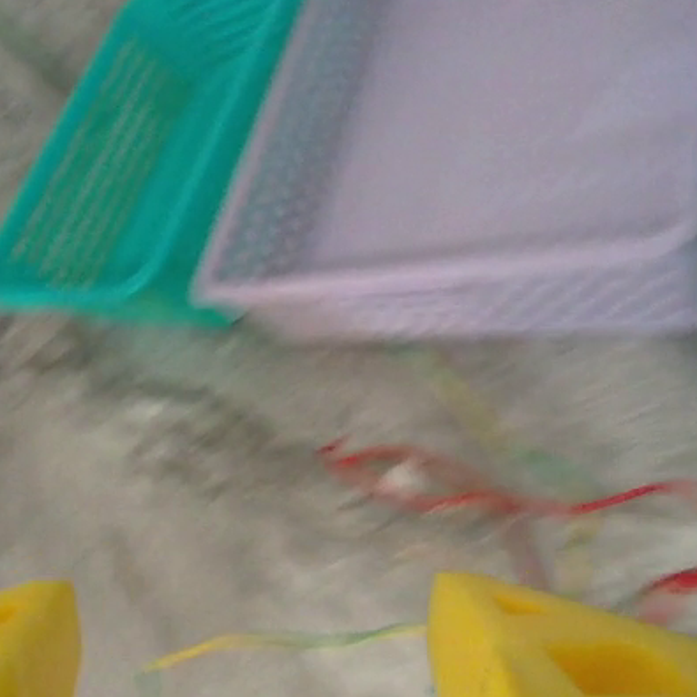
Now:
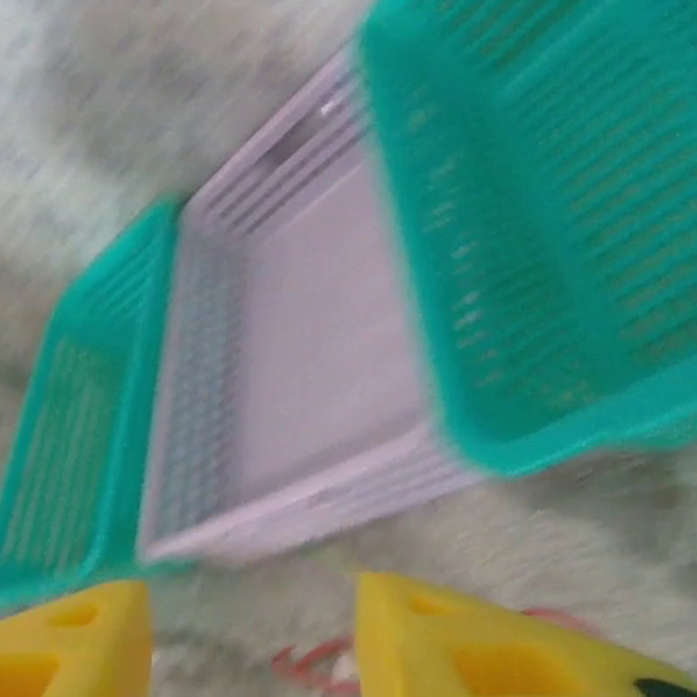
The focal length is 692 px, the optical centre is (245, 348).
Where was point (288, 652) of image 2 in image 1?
[333, 446]
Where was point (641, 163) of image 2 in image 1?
out of view
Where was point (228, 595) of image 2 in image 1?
[266, 368]
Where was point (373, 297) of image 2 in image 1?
[556, 89]
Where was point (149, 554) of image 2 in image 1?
[203, 295]
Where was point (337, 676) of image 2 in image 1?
[387, 484]
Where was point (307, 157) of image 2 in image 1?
out of view
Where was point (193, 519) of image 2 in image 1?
[258, 276]
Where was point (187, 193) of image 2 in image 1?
out of view
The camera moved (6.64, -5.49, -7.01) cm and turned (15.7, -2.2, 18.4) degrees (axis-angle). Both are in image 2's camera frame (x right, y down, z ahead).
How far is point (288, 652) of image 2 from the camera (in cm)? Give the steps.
Match in image 1: (333, 446)
Lens distortion: small
With the camera's turn undone = (333, 446) rotated by (-15.7, 2.2, -18.4) degrees = (428, 609)
Parallax in x = 428 - 288 = 140 px
Pixels from centre = 428 - 245 = 183 px
Depth = (focal length * move right - pixels from centre * move ahead) / parallax = (692 * 6.64 - 183 * (-7.01)) / 140 = (4594.88 - (-1282.83)) / 140 = 5877.71 / 140 = 42.0 cm
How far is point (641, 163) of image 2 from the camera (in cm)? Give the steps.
Match in image 1: out of view, so can't triangulate
Depth by eye: about 35.7 cm
